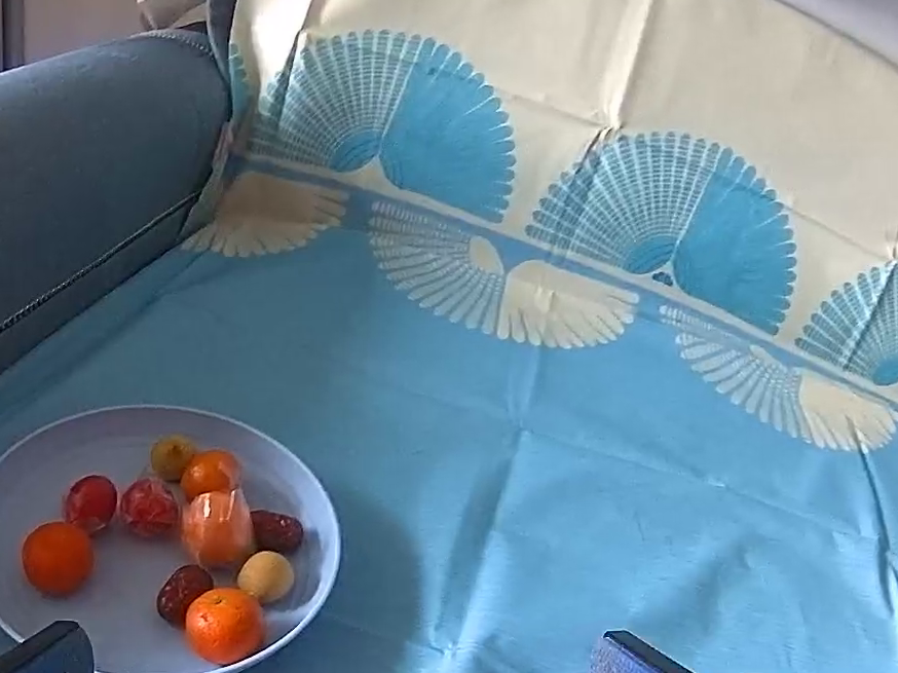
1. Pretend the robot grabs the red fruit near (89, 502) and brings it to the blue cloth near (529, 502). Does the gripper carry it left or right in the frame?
right
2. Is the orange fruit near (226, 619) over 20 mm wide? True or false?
True.
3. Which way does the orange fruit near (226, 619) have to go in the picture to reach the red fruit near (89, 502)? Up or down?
up
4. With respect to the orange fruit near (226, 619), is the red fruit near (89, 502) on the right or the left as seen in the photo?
left
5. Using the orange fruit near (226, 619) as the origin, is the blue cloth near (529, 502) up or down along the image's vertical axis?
up
